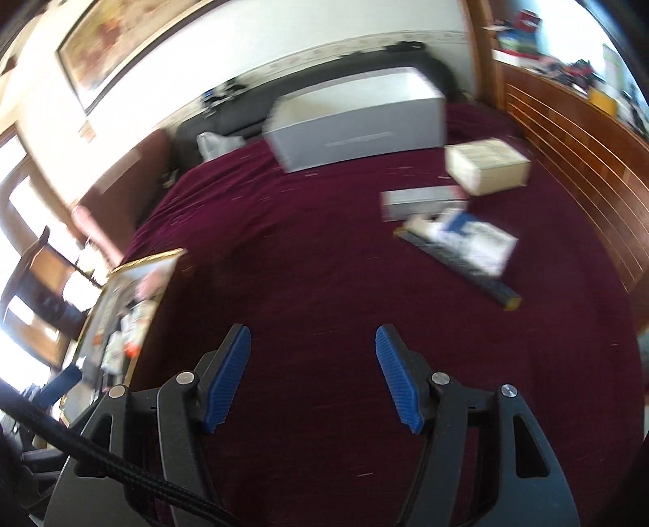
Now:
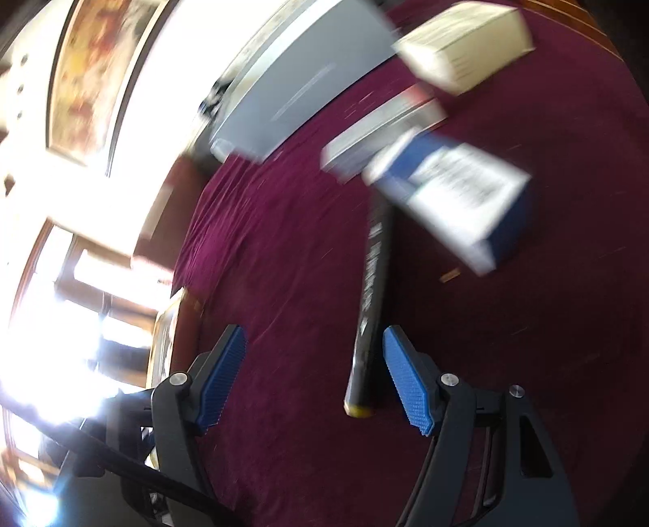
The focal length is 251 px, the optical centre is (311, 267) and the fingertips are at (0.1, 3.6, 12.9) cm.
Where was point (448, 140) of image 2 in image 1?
[479, 218]
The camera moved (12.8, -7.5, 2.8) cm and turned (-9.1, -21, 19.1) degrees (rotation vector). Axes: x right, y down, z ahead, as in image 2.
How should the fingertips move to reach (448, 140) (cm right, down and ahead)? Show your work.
In image 1: (479, 218)
Lens distortion: too large to triangulate
Estimated depth: about 13.2 cm
Right of the camera: about 9.0 cm
Down from the camera: about -8.3 cm
Offset = (right, down, depth) - fingertips = (9.0, -8.3, 13.2) - (0.1, 3.6, 12.9) = (8.9, -11.9, 0.3) cm
Between the fingers? no
